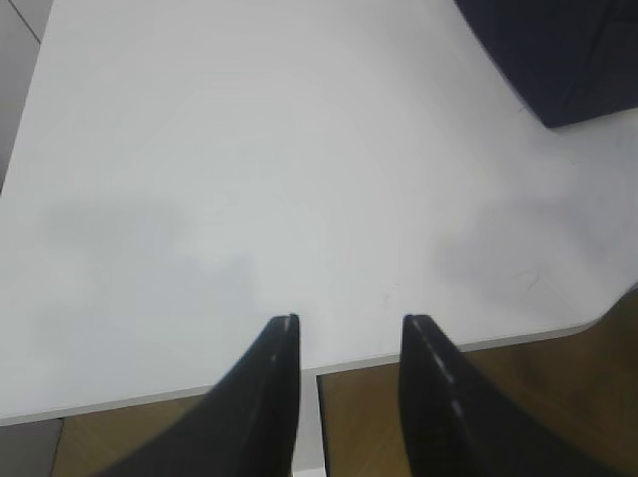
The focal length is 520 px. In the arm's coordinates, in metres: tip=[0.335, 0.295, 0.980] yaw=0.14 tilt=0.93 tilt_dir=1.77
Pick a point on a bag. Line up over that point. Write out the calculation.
Bag: pixel (573, 41)
Where the gripper would land: (370, 463)
Error right in the image ≈ 0.122 m
Error up in the image ≈ 0.210 m
Image right, in the arm's axes = (cos(yaw), sin(yaw)) = (cos(0.14), sin(0.14)) = (0.990, 0.140)
Image up, in the arm's axes = (-sin(yaw), cos(yaw)) = (-0.140, 0.990)
Move = error right · image right + error up · image up = 0.122 · (0.990, 0.140) + 0.210 · (-0.140, 0.990) = (0.091, 0.225) m
Goal = tip + move = (0.335, 0.295) + (0.091, 0.225) = (0.426, 0.520) m
Length of the move = √(0.091² + 0.225²) = 0.243 m
Lined up to begin with (within 0.02 m)? 0.243 ≥ 0.02, so no
